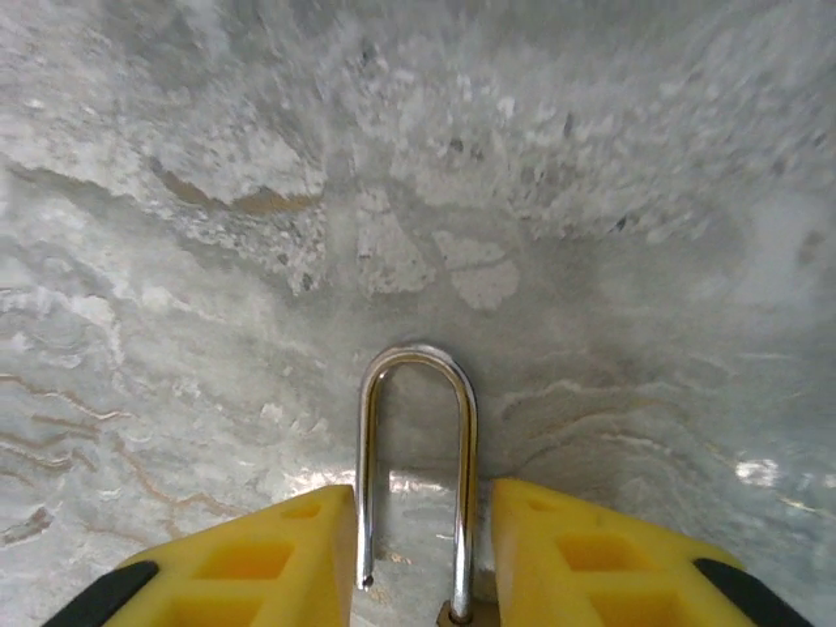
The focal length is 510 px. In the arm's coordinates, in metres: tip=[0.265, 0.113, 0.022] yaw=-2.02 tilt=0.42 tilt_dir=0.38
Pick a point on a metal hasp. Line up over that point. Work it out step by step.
Metal hasp: at (410, 353)
Going straight down, the gripper lands at: (439, 484)
Error right in the picture ≈ -0.004 m
Error up in the picture ≈ 0.027 m
Picture right, in the arm's axes = (cos(yaw), sin(yaw)) = (cos(-2.02), sin(-2.02)) = (-0.434, -0.901)
Picture up, in the arm's axes = (-sin(yaw), cos(yaw)) = (0.901, -0.434)
Move = error right × picture right + error up × picture up = -0.004 × (-0.434, -0.901) + 0.027 × (0.901, -0.434) = (0.026, -0.008) m
Target = tip + move = (0.265, 0.113) + (0.026, -0.008) = (0.291, 0.105) m
Distance to move = √(0.026² + (-0.008)²) = 0.027 m
Lined up before moving (within 0.02 m)? 0.027 ≥ 0.02, so no
